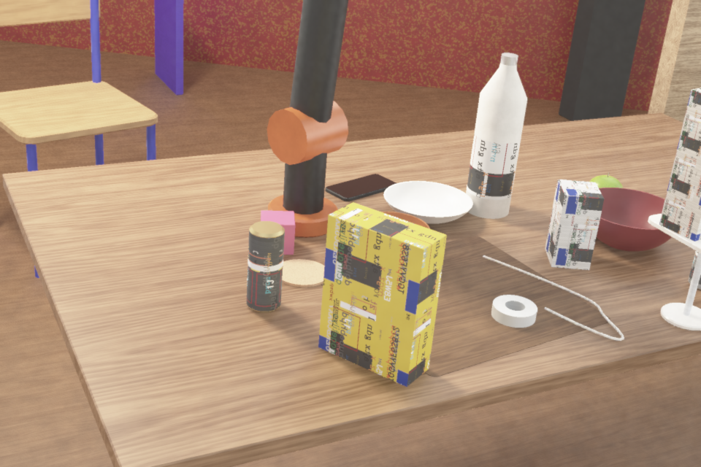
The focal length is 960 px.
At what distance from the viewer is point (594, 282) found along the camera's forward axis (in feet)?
5.39

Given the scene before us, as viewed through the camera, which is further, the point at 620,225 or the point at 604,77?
the point at 604,77

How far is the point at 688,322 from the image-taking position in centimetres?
152.5

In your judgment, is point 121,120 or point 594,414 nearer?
point 594,414

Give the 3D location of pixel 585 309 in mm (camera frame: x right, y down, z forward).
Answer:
(381, 123, 1550)

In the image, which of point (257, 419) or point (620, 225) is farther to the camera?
point (620, 225)

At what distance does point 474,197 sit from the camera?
184.9cm

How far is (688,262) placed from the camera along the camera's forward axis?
1745 millimetres

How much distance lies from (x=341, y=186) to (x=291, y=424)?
780 mm

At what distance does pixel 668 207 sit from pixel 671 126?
1085 mm

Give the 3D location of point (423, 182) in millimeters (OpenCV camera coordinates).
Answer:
(144, -101, 1905)

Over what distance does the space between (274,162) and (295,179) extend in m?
0.35

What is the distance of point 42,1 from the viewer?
299.3 cm

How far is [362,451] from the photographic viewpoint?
228.5cm

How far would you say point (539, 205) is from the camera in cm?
193.2

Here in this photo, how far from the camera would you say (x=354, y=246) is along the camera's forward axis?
4.214 feet

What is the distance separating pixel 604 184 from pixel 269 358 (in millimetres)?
866
